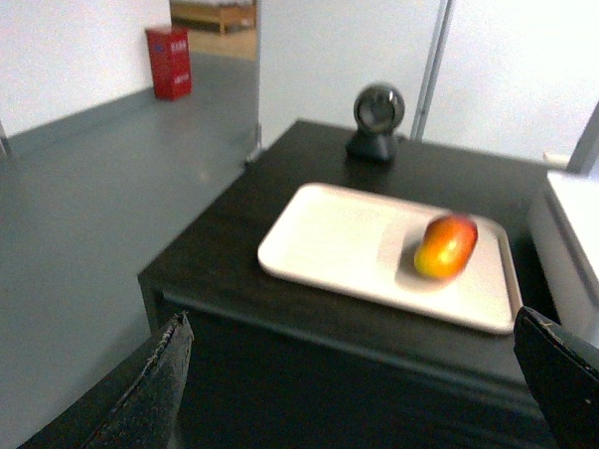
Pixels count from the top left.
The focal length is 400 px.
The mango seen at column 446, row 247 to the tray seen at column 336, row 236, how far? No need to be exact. 0.15 meters.
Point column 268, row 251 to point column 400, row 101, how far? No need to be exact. 0.40 meters.
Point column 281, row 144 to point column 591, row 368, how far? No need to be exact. 0.73 meters.
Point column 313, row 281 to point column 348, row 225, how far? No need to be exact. 0.14 meters.
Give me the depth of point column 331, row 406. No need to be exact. 0.44 meters.
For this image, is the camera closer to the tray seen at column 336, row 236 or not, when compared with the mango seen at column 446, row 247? No.
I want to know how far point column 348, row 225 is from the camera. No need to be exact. 0.56 meters.
